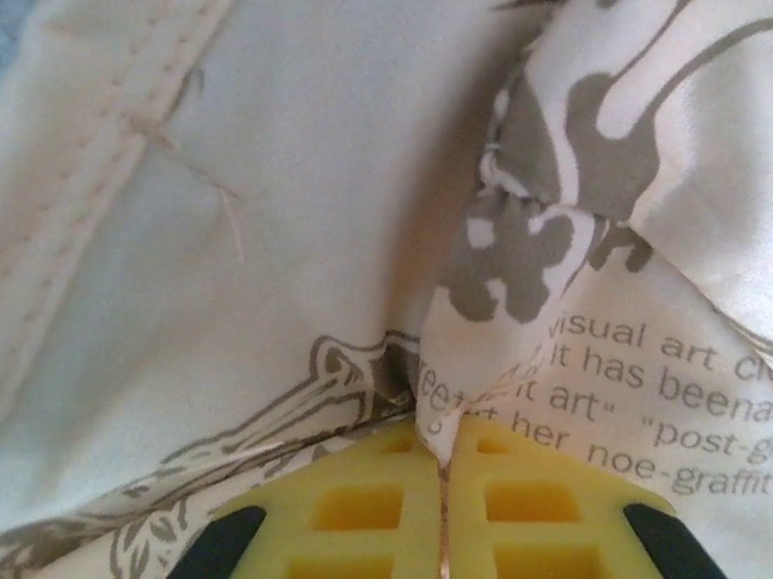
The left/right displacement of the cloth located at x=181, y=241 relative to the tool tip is 3 centimeters to the left.
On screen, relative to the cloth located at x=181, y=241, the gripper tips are lower.
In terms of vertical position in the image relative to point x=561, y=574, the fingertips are further up.
